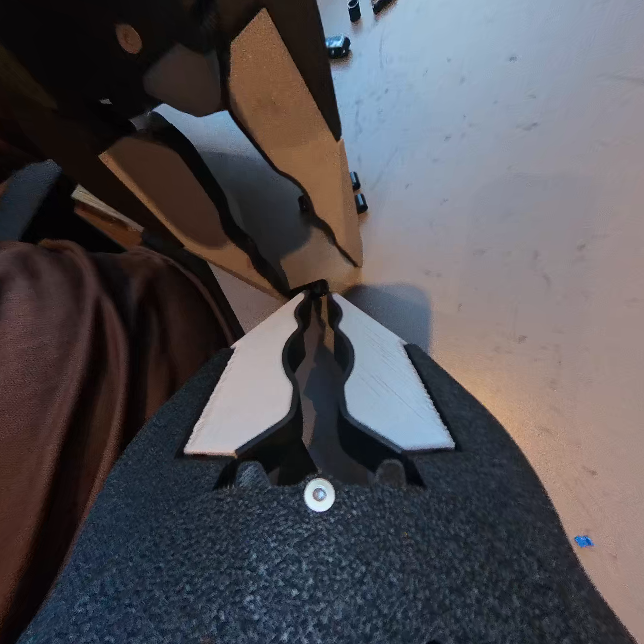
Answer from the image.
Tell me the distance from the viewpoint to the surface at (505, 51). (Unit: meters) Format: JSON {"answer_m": 0.146}
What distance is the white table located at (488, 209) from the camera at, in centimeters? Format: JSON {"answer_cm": 13.7}
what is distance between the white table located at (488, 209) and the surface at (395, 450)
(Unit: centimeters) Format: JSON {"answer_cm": 13.3}
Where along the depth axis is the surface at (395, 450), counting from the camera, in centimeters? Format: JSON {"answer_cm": 6.4}
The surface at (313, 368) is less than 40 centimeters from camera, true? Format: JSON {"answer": true}
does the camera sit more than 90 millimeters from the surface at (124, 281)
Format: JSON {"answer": true}
